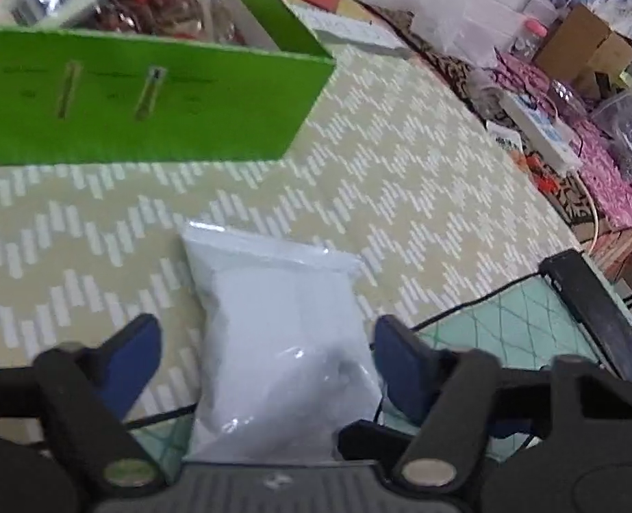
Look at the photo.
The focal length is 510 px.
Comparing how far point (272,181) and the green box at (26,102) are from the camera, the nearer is the green box at (26,102).
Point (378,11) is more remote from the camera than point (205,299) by 67.8 cm.
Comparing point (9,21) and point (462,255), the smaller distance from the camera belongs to point (9,21).
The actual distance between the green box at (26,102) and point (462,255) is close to 25.5 cm.
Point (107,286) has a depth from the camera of 18.0 cm.
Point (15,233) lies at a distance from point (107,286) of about 4.2 cm.
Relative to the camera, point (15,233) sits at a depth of 17.0 cm.
